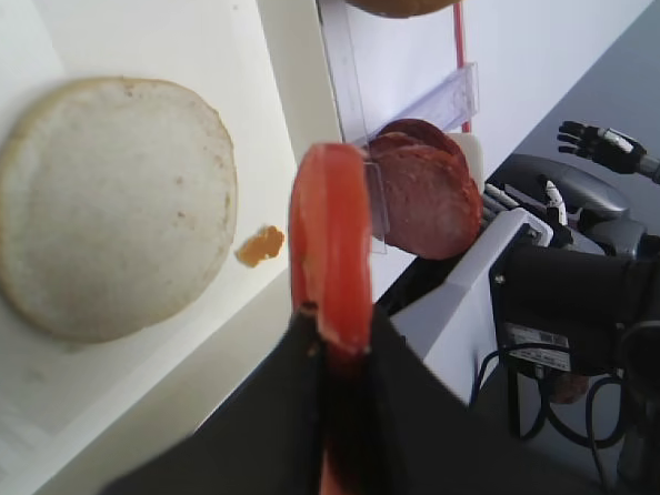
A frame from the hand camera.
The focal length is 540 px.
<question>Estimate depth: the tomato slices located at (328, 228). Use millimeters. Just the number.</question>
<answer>93</answer>
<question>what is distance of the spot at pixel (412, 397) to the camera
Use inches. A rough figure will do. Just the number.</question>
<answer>3</answer>
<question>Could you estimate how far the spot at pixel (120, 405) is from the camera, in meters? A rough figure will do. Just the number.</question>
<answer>0.20</answer>
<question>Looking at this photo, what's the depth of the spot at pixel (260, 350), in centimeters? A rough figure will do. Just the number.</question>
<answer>24</answer>
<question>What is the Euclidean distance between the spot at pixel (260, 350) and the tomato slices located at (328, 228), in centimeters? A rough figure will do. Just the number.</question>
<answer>15</answer>
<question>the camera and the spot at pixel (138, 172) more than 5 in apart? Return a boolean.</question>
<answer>true</answer>
